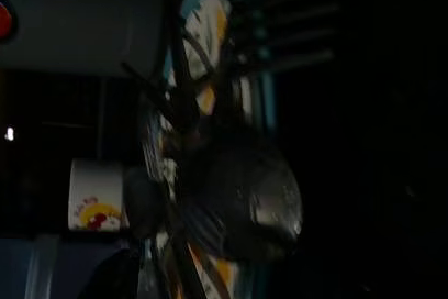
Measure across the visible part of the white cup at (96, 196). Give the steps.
Real size ~ 7.9 cm
Opposite edges: (96, 162), (96, 231)
Apparent size = 231 - 162 = 69 px
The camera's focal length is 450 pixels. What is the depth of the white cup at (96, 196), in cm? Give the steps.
Distance from the camera = focal length * real size / apparent size = 450 * 7.9 / 69 = 51.5 cm
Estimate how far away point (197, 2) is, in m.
0.225
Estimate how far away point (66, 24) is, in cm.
41.4
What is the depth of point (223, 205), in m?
0.111
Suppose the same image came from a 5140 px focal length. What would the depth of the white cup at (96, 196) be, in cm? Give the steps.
Distance from the camera = focal length * real size / apparent size = 5140 * 7.9 / 69 = 588.5 cm
